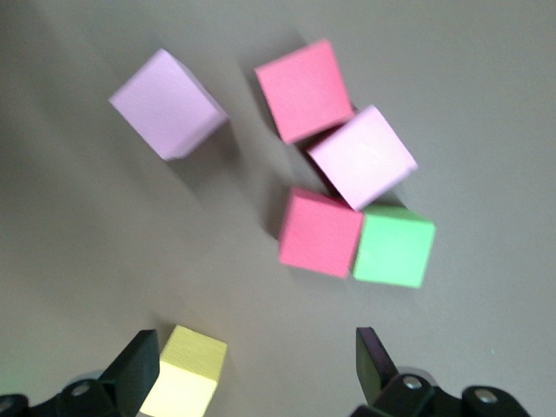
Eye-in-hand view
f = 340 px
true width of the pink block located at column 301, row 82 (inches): 2.3
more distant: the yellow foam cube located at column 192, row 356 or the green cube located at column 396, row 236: yellow foam cube
